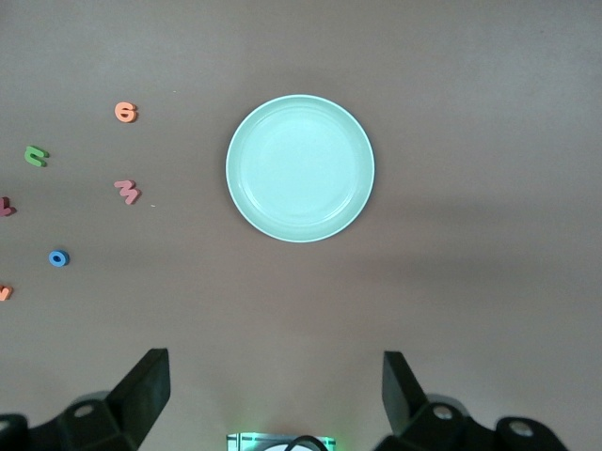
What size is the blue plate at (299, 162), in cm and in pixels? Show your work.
True size: about 19.7 cm
Opposite edges: (226, 168), (373, 168)
Size in the image = 373 - 226 = 147 px
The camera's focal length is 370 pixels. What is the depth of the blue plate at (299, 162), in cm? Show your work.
Depth = focal length * true size / size in the image = 370 * 19.7 / 147 = 49.6 cm
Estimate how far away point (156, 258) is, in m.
0.552
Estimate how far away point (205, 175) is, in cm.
51.4
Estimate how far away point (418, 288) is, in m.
0.561
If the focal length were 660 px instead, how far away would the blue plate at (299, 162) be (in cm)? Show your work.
Depth = focal length * true size / size in the image = 660 * 19.7 / 147 = 88.4 cm
